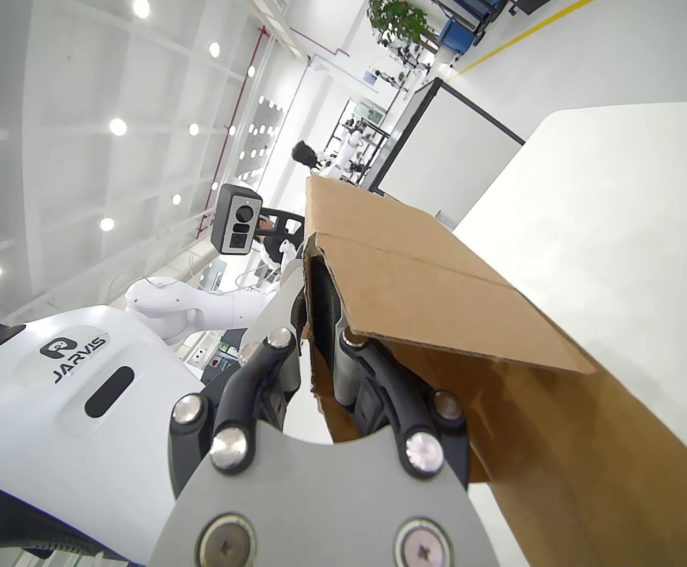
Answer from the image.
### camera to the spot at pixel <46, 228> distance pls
318.3 centimetres

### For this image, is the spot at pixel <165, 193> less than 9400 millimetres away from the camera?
Yes

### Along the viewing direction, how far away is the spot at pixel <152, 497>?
28.1 centimetres

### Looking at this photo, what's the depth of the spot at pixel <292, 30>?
558.4 centimetres

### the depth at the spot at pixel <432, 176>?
85.5 centimetres

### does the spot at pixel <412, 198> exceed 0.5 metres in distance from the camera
Yes

